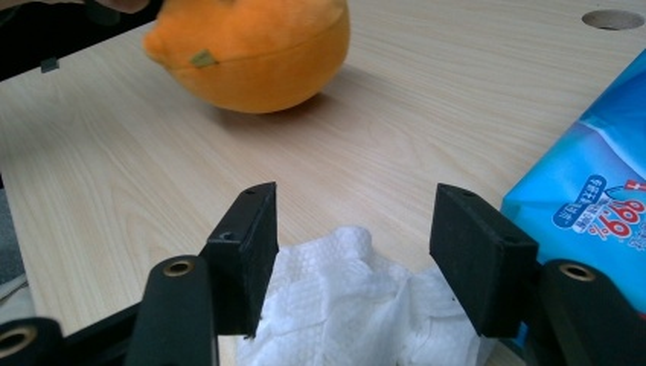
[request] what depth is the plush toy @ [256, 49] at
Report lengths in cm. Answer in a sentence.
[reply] The distance from the camera to the plush toy @ [256, 49] is 21.6 cm.
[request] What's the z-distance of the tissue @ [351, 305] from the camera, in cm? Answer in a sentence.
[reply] The distance from the camera to the tissue @ [351, 305] is 13.3 cm.
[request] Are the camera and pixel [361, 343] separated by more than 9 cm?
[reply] Yes.
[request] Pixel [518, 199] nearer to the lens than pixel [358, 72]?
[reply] Yes.
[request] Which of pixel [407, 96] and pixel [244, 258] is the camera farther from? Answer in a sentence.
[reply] Given pixel [407, 96] and pixel [244, 258], the farther one from the lens is pixel [407, 96].
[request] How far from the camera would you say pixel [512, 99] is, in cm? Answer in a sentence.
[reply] The estimated depth of pixel [512, 99] from the camera is 26.1 cm.
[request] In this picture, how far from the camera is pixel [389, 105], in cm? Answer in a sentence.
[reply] Looking through the camera, pixel [389, 105] is about 28.0 cm away.
